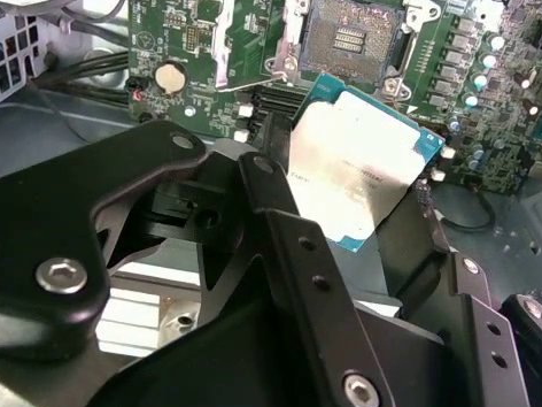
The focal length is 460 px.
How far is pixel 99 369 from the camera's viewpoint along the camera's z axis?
0.217 ft

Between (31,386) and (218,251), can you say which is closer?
(31,386)

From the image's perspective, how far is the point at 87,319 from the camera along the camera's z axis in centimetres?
6.3

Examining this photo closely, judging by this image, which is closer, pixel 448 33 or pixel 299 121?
pixel 299 121

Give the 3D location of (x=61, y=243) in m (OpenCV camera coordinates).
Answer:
(-0.031, 0.006, 0.070)

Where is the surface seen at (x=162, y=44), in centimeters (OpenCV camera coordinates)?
(-7.2, -10.6, 30.7)

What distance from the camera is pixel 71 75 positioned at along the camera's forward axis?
1.104ft

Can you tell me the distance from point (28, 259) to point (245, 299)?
0.124ft

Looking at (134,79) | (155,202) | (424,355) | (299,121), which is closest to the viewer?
(424,355)

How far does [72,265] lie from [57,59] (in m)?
0.317

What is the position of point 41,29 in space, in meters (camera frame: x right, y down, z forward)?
(-0.156, -0.119, 0.319)

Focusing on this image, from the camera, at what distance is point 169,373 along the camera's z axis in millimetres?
63

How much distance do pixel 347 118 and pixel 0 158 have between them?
0.233 m

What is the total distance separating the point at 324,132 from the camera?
5.37 inches

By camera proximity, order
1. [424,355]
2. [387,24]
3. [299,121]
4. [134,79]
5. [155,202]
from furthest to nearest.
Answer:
1. [134,79]
2. [387,24]
3. [299,121]
4. [155,202]
5. [424,355]

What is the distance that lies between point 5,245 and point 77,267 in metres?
0.010

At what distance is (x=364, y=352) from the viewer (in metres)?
0.069

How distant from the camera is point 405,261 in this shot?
5.11 inches

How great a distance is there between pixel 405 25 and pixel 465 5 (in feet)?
0.125

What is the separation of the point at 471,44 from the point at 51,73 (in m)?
0.290

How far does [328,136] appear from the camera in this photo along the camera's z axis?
0.449 feet

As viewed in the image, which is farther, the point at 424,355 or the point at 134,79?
the point at 134,79

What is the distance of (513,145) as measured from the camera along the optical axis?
0.324 metres
